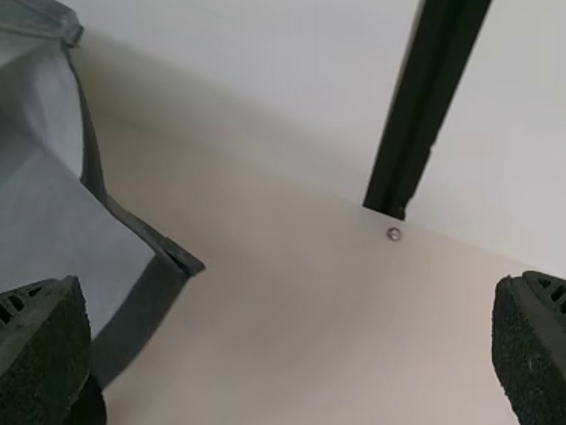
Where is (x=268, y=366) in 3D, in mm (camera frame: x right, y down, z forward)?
(-10, 112, 428)

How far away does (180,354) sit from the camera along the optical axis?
0.428 metres

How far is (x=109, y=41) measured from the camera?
511 millimetres

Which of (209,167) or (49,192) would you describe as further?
(209,167)

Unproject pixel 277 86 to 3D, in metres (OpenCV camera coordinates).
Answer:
(-0.003, -0.098, 0.477)

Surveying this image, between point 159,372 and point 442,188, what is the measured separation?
264mm

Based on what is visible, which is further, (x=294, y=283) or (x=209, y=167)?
(x=209, y=167)

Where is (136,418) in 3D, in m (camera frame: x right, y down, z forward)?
(-0.097, 0.137, 0.396)

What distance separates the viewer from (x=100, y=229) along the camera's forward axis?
1.125 feet

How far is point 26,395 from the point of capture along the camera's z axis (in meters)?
0.092

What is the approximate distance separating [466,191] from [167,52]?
0.266 m

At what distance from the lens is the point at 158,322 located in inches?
11.58

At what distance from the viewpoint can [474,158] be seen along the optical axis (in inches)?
17.71

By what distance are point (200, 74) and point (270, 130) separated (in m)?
0.072

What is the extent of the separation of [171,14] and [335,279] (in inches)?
9.43

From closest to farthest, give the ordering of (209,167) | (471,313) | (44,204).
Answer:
(44,204) → (471,313) → (209,167)

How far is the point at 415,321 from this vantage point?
463 mm

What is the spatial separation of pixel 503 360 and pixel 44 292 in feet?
0.278

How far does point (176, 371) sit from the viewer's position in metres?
0.420

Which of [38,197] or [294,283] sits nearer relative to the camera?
[38,197]

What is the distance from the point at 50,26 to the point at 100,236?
135 mm

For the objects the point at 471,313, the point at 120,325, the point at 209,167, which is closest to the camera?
the point at 120,325

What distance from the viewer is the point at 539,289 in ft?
0.333
